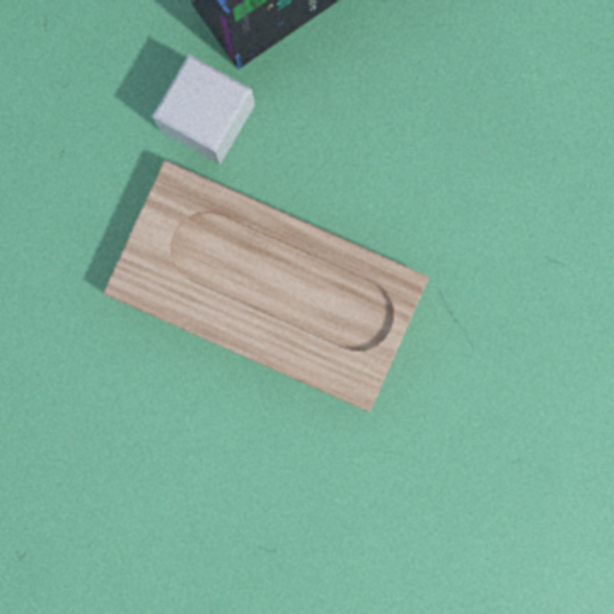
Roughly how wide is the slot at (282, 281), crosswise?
1.1 inches
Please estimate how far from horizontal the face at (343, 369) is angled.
0 degrees
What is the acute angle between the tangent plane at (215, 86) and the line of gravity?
89 degrees
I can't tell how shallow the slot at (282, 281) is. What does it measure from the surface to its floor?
0.2 inches
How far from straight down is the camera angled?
5 degrees
